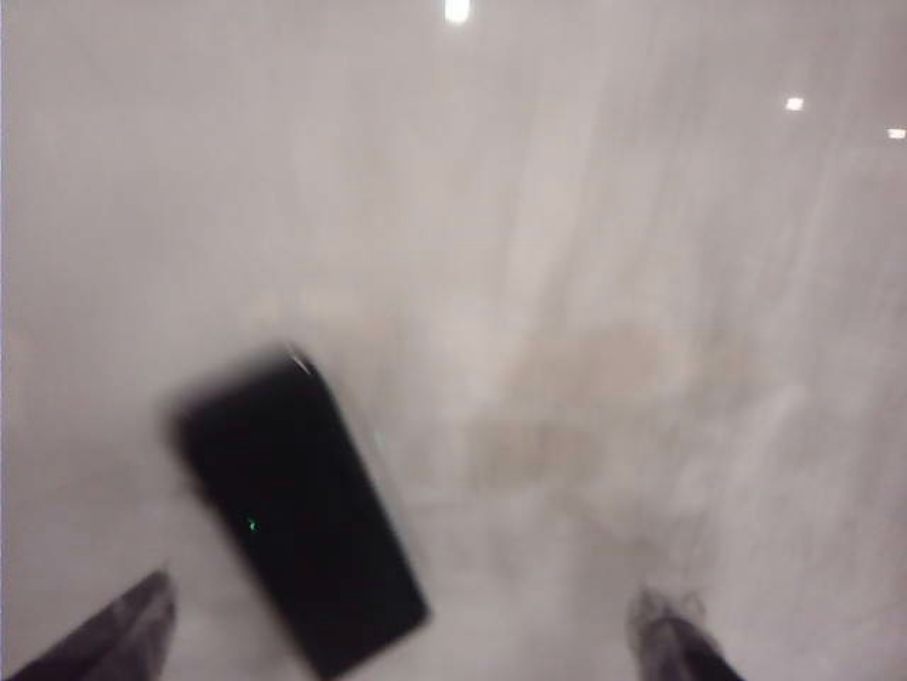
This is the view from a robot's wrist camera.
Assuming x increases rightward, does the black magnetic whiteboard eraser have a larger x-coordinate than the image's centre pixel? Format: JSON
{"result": "no"}
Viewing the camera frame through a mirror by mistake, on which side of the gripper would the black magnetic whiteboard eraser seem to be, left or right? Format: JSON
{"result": "right"}
